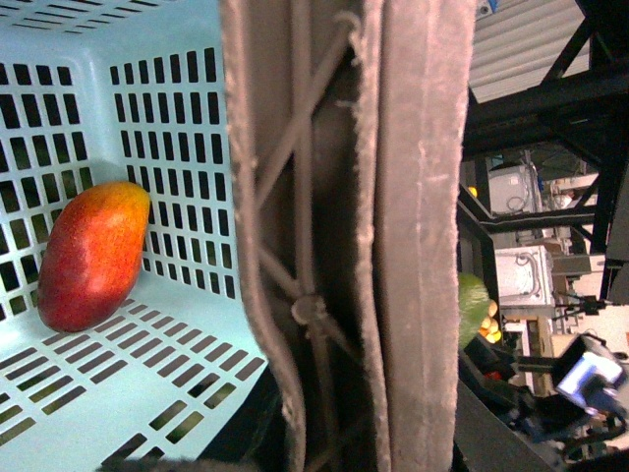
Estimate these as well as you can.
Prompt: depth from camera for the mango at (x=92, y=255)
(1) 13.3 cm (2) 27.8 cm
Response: 2

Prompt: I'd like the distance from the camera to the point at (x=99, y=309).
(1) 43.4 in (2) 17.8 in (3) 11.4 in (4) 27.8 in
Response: 3

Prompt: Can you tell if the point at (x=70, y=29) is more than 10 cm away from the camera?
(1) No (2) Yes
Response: 2

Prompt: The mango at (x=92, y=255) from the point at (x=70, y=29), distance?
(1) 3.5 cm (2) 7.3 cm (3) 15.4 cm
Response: 3

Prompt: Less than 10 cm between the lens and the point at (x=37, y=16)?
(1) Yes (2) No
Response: 2

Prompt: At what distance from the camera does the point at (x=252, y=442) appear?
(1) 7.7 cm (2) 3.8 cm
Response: 1

